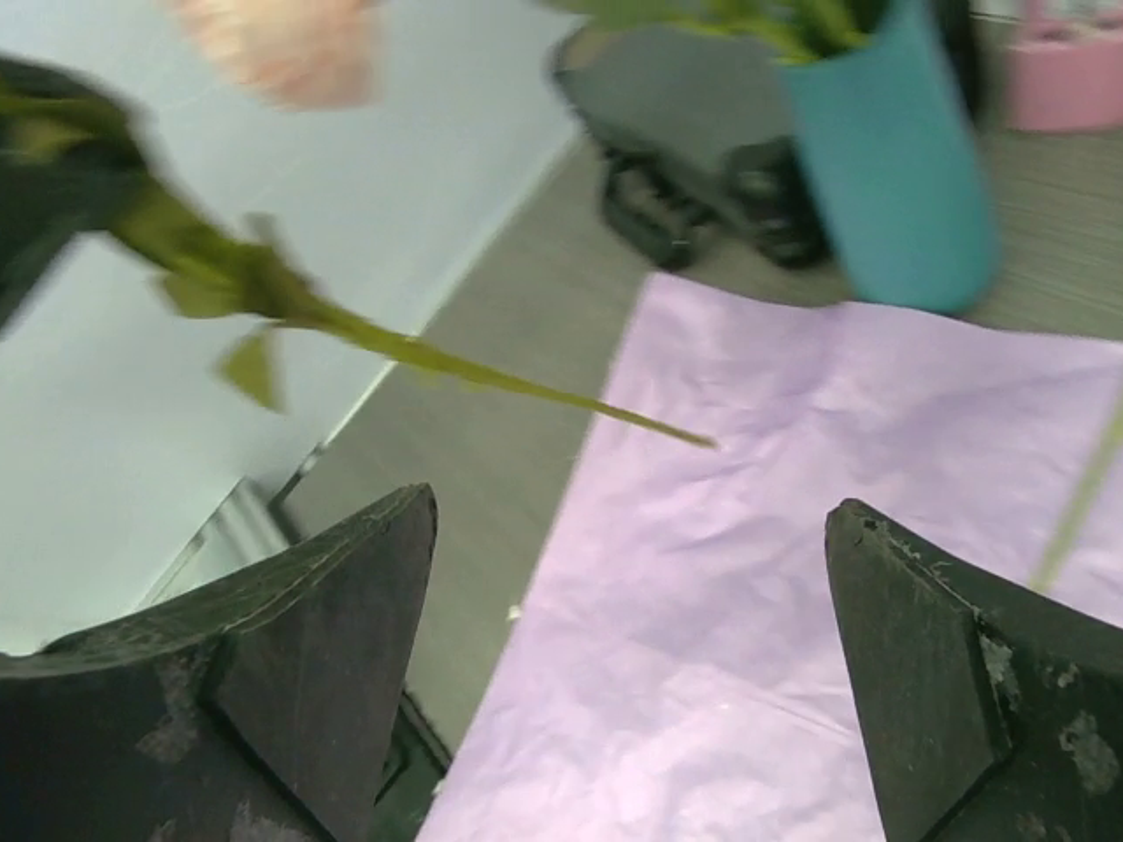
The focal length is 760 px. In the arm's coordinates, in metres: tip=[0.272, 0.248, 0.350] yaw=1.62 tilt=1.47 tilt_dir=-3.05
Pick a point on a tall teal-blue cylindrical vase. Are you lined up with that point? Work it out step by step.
Tall teal-blue cylindrical vase: pixel (886, 149)
Going straight down, the gripper lands at: (922, 764)
Error right in the picture ≈ 0.063 m, ignoring height (the point only appears left of the landing spot because of the viewpoint)
Error up in the picture ≈ 0.279 m
Picture right, in the arm's axes = (cos(yaw), sin(yaw)) = (cos(1.62), sin(1.62)) = (-0.049, 0.999)
Picture up, in the arm's axes = (-sin(yaw), cos(yaw)) = (-0.999, -0.049)
Move = error right × picture right + error up × picture up = 0.063 × (-0.049, 0.999) + 0.279 × (-0.999, -0.049) = (-0.282, 0.049) m
Target = tip + move = (0.272, 0.248) + (-0.282, 0.049) = (-0.010, 0.297) m
Length of the move = √((-0.282)² + 0.049²) = 0.286 m
Lined up (within 0.02 m)? 0.286 ≥ 0.02, so no
